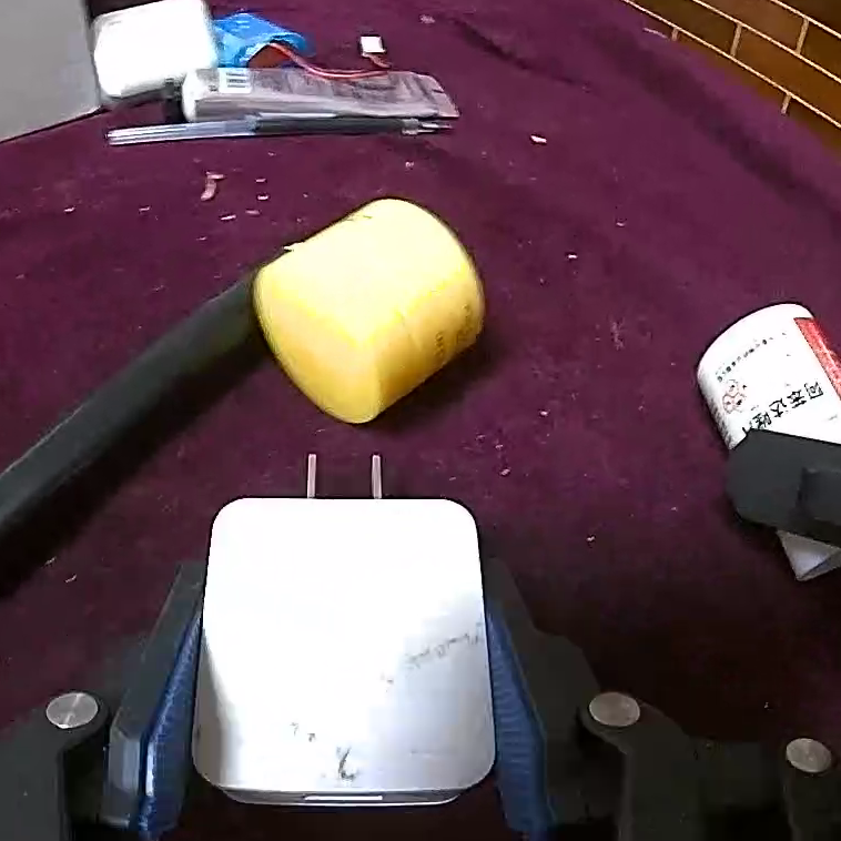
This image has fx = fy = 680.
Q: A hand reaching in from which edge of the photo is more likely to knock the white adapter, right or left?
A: Left.
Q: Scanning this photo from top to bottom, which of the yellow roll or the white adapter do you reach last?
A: The yellow roll.
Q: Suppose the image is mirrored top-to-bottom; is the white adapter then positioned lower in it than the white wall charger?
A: Yes.
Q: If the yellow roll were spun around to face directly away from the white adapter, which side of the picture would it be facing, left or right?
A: Right.
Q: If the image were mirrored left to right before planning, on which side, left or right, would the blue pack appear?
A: Right.
